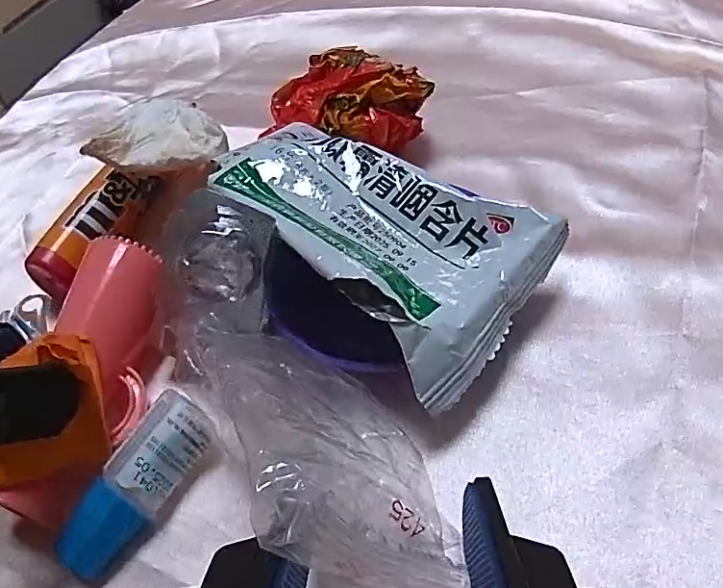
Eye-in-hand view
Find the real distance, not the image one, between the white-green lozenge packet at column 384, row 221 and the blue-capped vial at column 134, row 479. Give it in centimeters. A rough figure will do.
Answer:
10
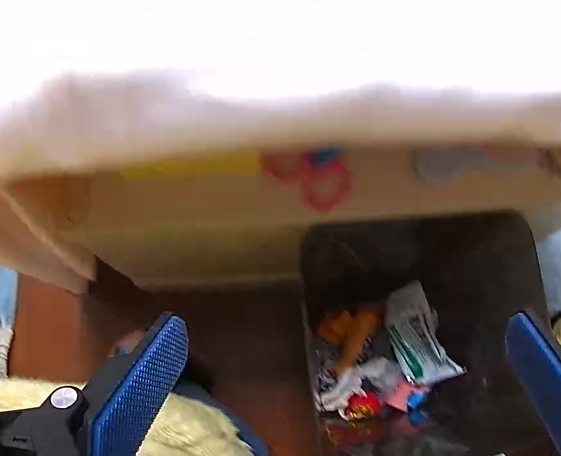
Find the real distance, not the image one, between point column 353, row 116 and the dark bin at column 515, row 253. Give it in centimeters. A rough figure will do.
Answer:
25
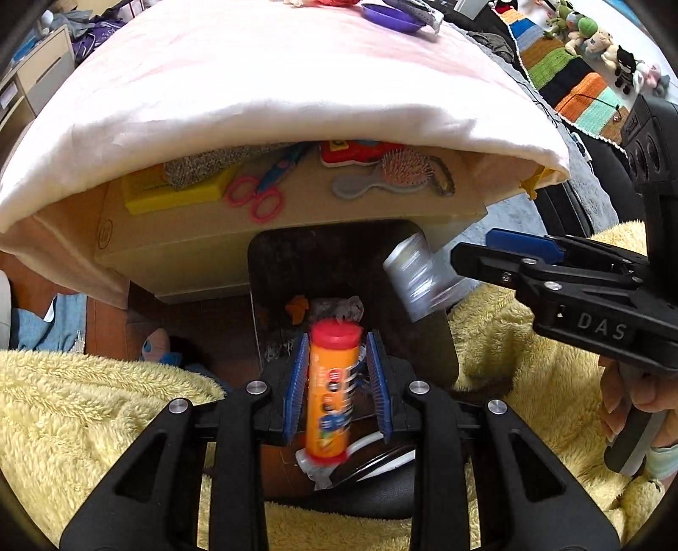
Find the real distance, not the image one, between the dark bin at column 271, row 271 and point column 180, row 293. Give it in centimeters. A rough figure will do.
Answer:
24
